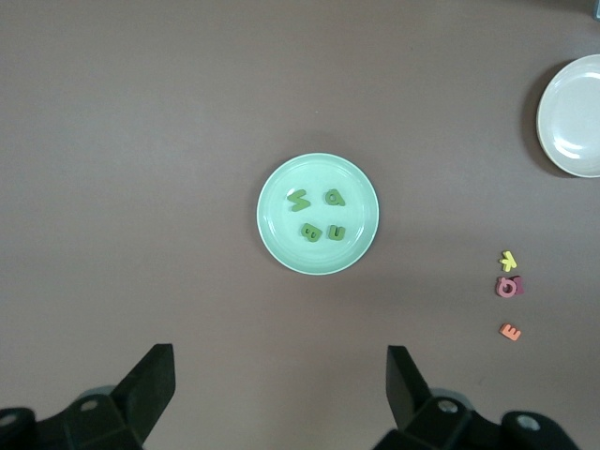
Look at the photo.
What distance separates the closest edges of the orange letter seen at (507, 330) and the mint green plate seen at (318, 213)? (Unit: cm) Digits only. 30
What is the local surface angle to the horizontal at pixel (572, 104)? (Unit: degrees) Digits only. 2
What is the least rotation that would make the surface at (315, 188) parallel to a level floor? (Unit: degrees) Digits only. 1
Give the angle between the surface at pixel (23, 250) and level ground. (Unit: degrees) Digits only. 0
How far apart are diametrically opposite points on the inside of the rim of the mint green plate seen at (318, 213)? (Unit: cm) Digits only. 19
